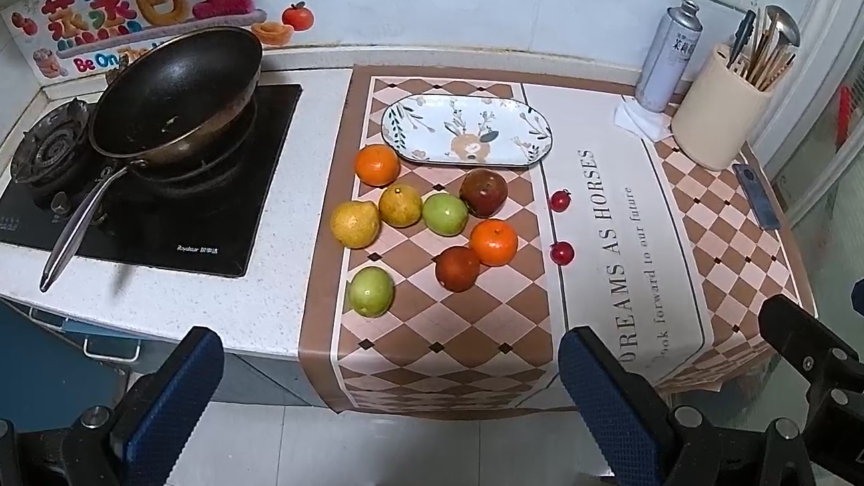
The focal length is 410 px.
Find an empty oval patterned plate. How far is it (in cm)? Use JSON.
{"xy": [467, 129], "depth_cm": 66.5}
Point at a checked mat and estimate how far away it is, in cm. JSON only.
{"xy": [440, 329], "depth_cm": 48.1}
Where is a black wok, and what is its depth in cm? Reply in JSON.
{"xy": [175, 96], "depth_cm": 65.4}
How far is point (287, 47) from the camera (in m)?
0.768
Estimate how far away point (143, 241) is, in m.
0.559
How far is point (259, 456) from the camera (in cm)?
103.8
